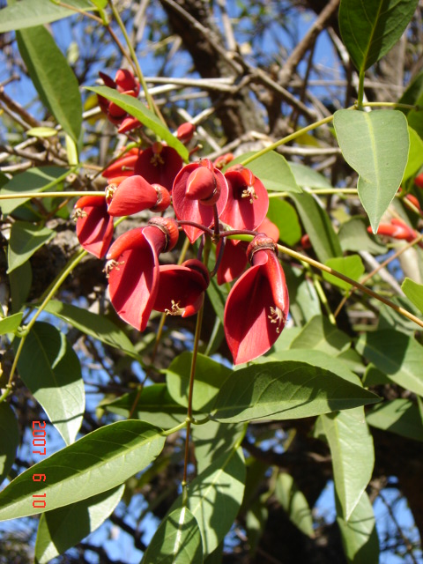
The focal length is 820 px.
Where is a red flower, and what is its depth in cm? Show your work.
Pixel: (256, 303)
Opposite edges: (245, 361), (269, 237)
Span in pixels = √((269 - 245)² + (361 - 237)²) = 126 px
Actual span ≈ 5.3 cm
Depth = focal length × actual span / span in pixels = 820 × 5.3 / 126 = 34.5 cm
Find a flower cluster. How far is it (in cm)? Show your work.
Pixel: (196, 218)
Opposite edges: (104, 110), (281, 330)
Span in pixels = √((281 - 104)² + (330 - 110)²) = 282 px
Actual span ≈ 12.1 cm
Depth = focal length × actual span / span in pixels = 820 × 12.1 / 282 = 35.2 cm
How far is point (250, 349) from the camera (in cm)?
33.7
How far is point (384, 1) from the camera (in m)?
0.395
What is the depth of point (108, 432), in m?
0.366
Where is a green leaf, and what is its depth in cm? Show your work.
Pixel: (285, 392)
Opposite edges: (217, 397), (374, 394)
Span in pixels = √((374 - 217)² + (397 - 394)²) = 157 px
Actual span ≈ 6.8 cm
Depth = focal length × actual span / span in pixels = 820 × 6.8 / 157 = 35.5 cm
